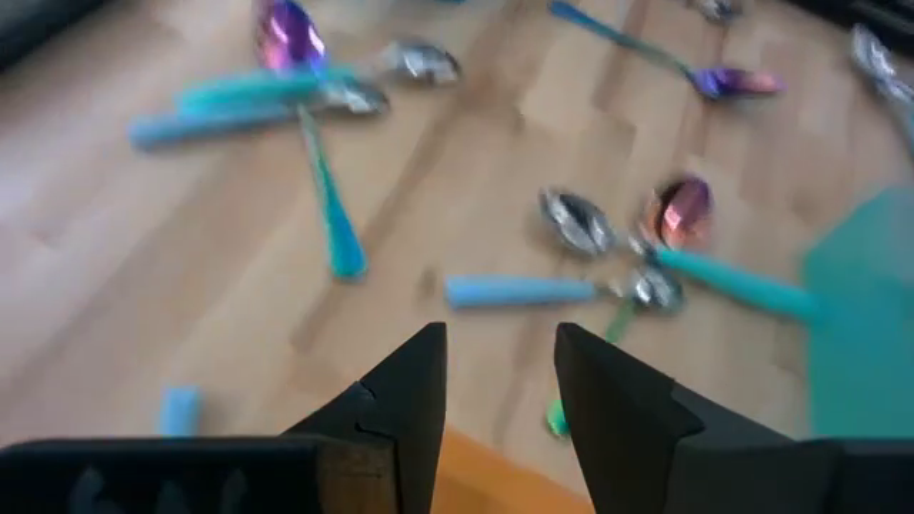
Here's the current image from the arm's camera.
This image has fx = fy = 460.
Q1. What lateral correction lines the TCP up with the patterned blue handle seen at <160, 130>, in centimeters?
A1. left: 18.8 centimeters

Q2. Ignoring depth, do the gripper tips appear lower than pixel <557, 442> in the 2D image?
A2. no

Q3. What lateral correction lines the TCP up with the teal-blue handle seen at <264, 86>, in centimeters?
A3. left: 13.6 centimeters

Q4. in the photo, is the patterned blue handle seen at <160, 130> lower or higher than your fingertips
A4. higher

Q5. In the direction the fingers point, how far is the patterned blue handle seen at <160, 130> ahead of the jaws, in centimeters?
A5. about 18.3 centimeters

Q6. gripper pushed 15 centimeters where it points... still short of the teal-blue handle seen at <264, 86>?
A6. yes

